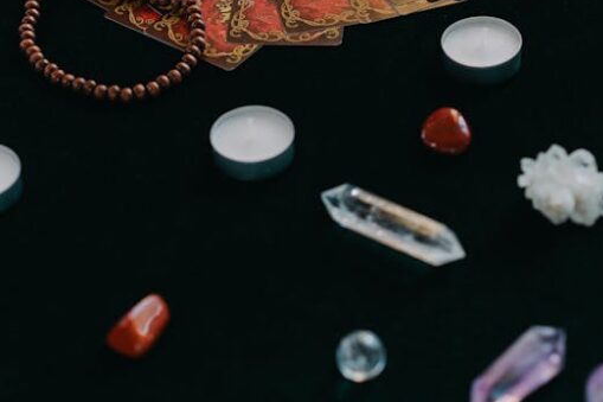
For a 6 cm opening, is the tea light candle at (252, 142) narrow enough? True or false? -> True
